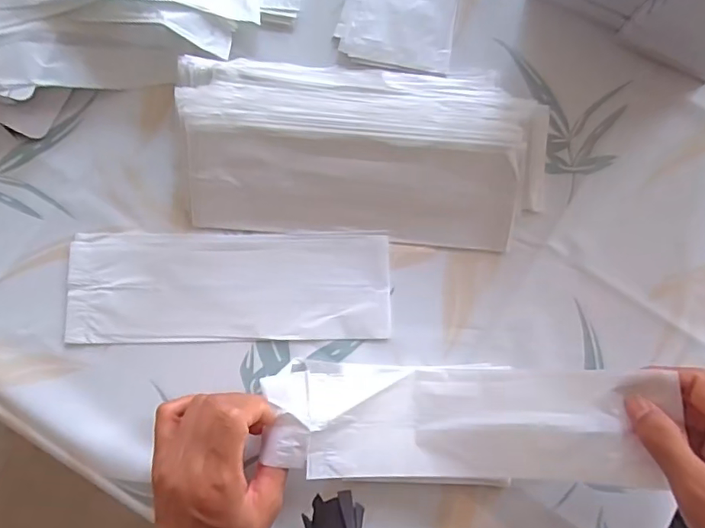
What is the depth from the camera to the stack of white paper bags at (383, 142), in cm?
41.4
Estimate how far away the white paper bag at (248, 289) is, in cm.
40.5
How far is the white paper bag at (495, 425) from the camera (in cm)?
35.7
